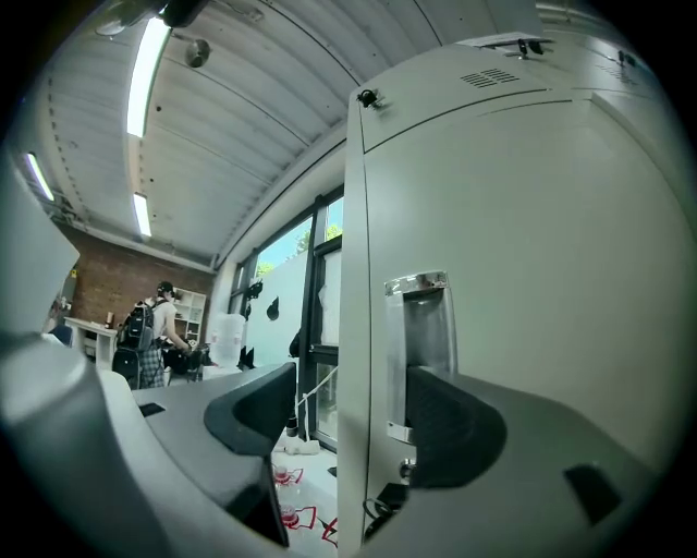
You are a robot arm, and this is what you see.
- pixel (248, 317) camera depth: 84 inches
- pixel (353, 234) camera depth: 6 inches
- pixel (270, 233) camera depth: 86 inches
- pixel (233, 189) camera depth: 66 inches
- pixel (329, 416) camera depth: 39 inches
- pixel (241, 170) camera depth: 58 inches
